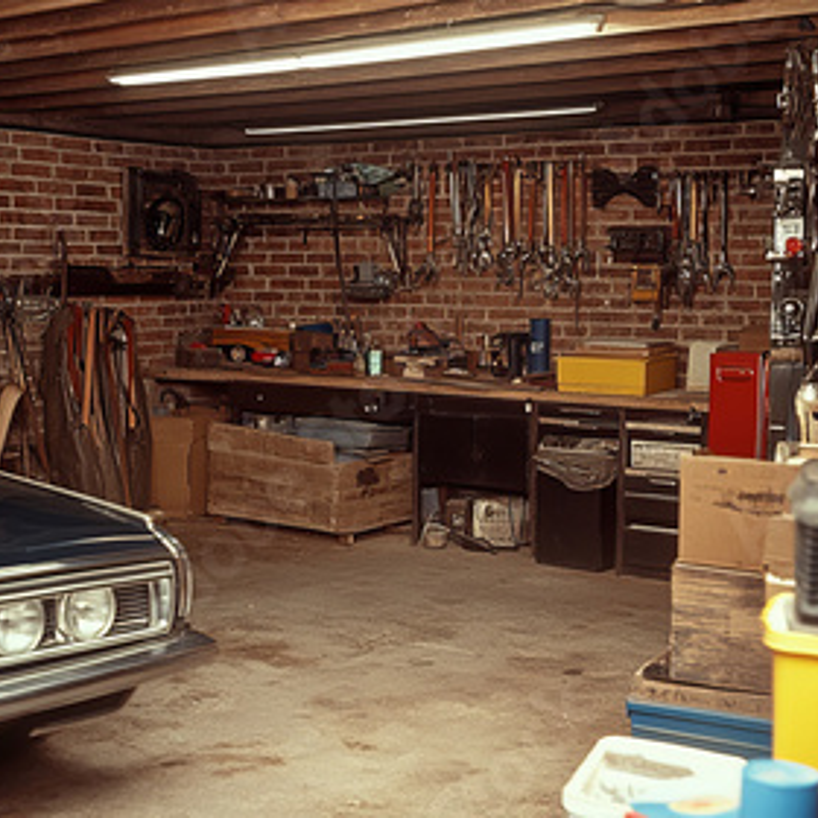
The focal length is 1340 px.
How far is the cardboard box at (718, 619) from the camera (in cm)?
369.3
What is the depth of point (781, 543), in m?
3.281
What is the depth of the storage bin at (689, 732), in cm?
363.1
